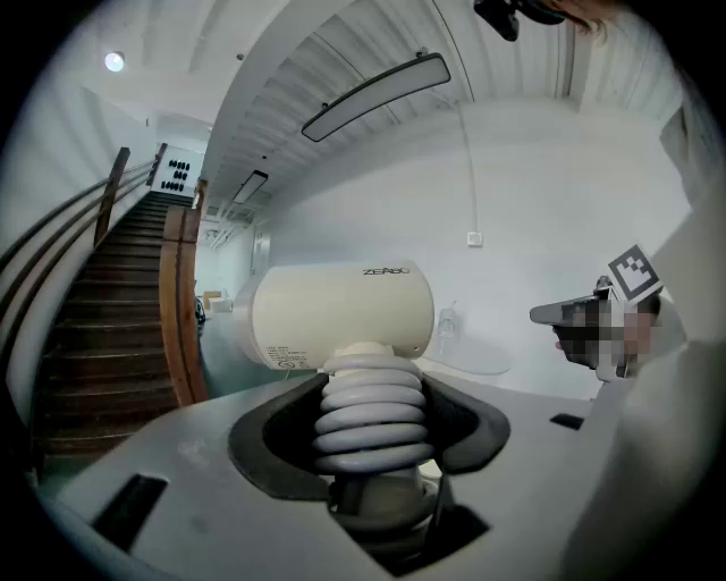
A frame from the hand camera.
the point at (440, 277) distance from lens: 43in.
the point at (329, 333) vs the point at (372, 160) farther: The point at (372, 160).
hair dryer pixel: (342, 312)
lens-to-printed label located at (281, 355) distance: 4in.
